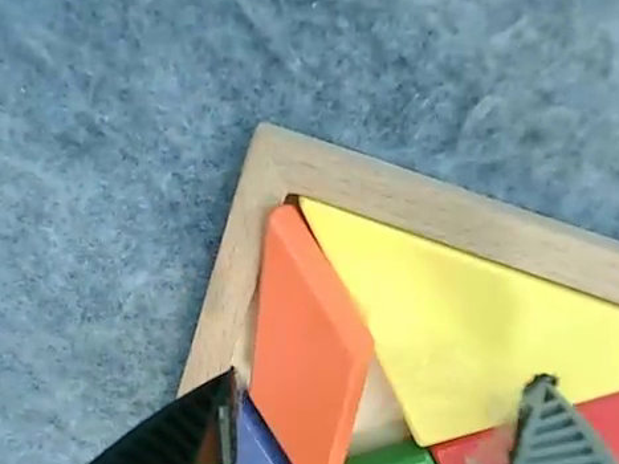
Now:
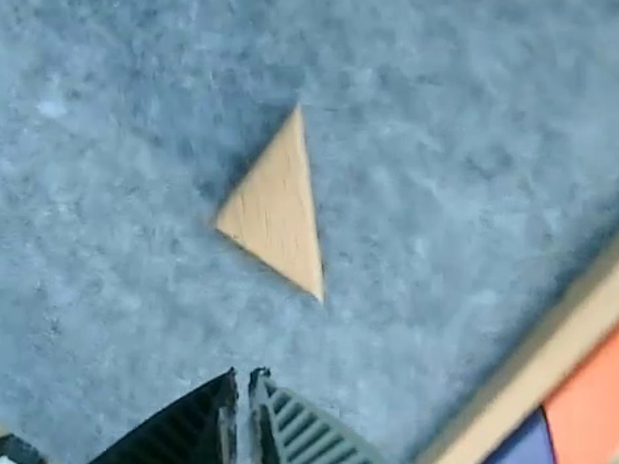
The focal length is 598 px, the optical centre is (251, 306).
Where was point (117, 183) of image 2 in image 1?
out of view
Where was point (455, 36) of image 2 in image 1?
out of view
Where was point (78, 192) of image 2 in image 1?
out of view
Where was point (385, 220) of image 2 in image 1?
[11, 212]
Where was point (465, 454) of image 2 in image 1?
hidden
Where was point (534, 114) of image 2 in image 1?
[104, 77]
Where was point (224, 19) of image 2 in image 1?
out of view
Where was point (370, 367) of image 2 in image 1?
[65, 371]
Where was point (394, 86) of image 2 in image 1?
out of view
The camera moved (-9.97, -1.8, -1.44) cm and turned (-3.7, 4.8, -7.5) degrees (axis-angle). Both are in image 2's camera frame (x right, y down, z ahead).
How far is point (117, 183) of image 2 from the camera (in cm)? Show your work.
In image 1: out of view, so can't triangulate
Depth ~ 15.5 cm
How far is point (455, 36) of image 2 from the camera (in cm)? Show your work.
In image 1: out of view, so can't triangulate
Depth ~ 13.1 cm
